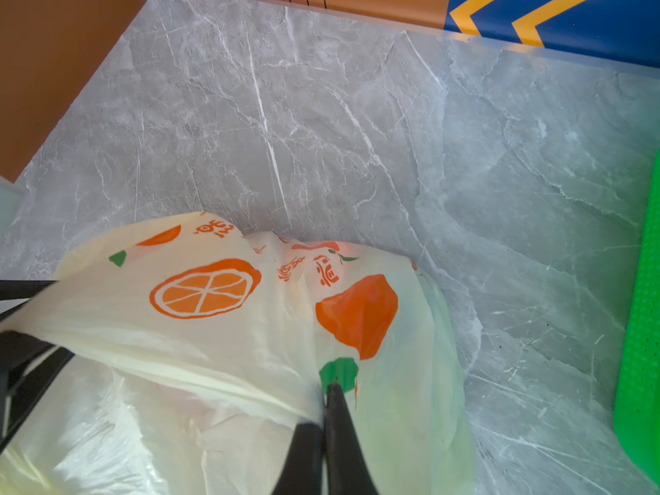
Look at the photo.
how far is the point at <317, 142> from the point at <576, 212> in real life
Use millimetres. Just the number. 308
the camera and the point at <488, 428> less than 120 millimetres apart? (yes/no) no
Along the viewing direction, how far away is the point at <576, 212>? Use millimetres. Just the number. 296
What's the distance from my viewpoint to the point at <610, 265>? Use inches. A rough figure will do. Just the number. 11
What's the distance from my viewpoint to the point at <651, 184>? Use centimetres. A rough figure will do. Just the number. 28
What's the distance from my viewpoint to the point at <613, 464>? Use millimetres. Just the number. 241
